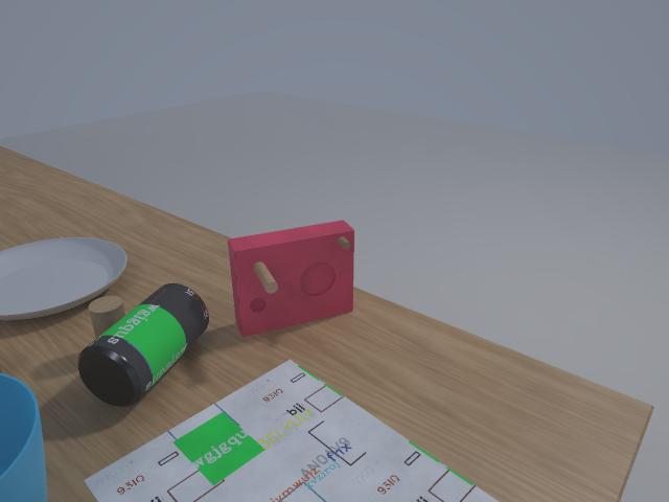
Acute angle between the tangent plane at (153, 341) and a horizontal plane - 51°
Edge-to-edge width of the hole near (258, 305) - 1.8 centimetres
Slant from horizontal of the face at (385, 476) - 0°
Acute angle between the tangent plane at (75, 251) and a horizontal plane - 33°
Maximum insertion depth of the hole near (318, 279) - 0.6 centimetres
